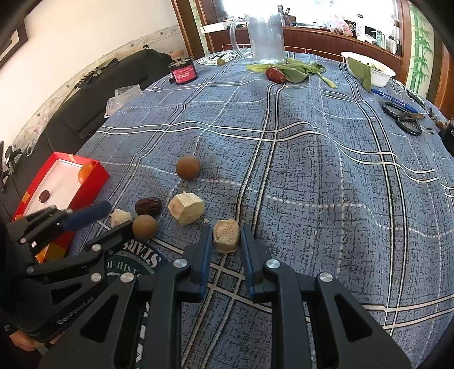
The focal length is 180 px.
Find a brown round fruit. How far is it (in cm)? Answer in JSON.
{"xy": [188, 165], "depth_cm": 15.4}
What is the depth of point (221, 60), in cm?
38.1
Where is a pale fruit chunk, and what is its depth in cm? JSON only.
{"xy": [186, 208], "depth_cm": 12.2}
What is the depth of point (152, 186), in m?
0.171
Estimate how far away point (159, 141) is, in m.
0.218
